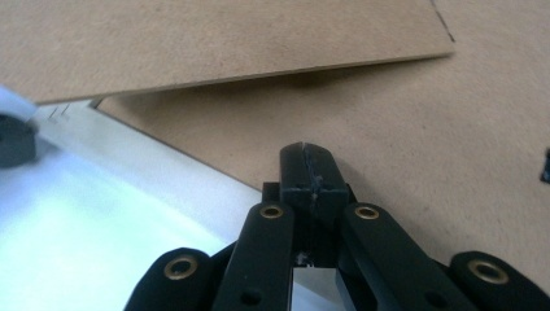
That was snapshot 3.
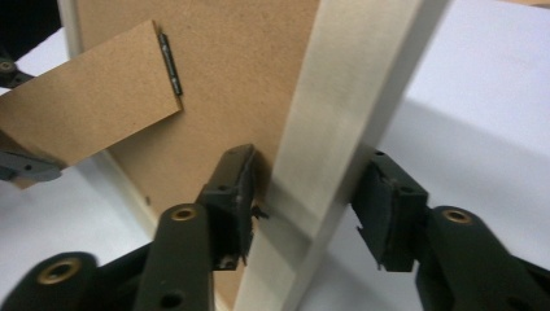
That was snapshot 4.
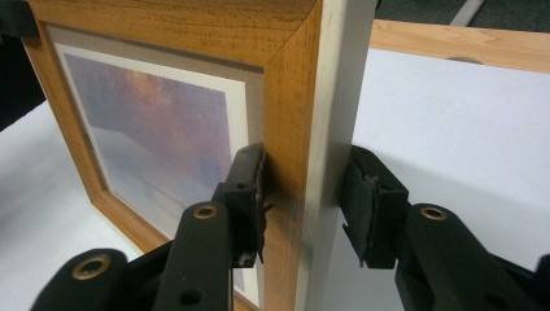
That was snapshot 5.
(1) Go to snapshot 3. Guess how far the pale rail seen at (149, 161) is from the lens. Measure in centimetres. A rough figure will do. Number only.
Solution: 14
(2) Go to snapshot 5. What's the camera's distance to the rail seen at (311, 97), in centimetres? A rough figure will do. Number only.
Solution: 7
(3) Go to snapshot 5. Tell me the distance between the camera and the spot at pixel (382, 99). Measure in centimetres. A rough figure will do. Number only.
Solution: 29
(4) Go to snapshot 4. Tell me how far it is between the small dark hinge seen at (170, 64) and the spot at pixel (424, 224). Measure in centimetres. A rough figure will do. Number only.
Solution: 15
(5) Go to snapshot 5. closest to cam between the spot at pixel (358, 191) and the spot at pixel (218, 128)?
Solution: spot at pixel (358, 191)
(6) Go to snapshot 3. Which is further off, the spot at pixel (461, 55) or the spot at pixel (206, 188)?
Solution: spot at pixel (461, 55)
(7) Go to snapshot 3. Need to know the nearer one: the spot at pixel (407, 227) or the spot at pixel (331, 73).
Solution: spot at pixel (407, 227)
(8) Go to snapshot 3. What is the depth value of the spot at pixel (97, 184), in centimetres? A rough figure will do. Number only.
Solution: 14
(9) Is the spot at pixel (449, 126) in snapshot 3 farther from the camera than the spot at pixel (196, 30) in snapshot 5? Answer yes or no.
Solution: Yes
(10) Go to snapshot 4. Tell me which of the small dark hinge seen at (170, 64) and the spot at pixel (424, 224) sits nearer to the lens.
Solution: spot at pixel (424, 224)
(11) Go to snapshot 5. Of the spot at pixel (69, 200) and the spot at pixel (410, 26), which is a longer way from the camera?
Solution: spot at pixel (410, 26)
